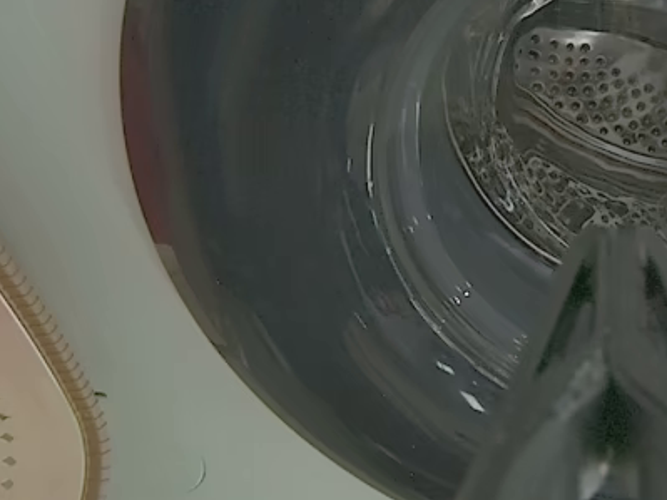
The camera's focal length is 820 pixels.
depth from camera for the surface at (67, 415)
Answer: 0.492 metres
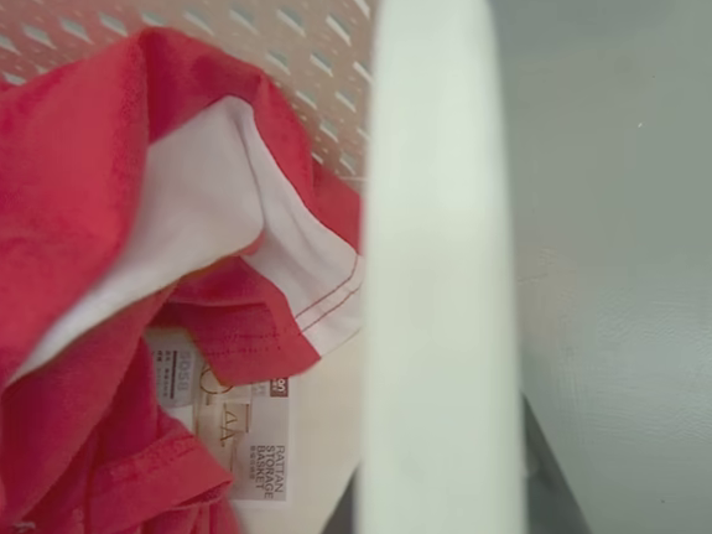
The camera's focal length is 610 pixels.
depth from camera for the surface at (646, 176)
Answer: 0.284 metres
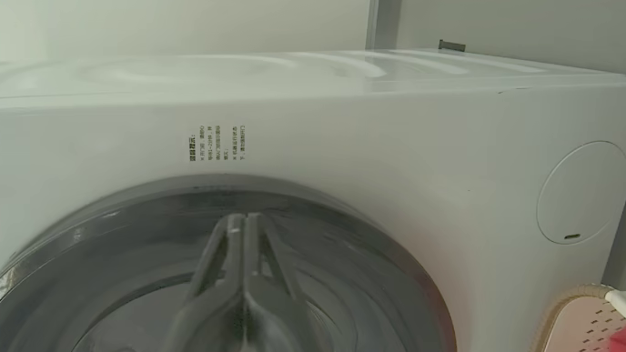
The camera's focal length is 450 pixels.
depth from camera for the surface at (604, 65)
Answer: 0.556 metres
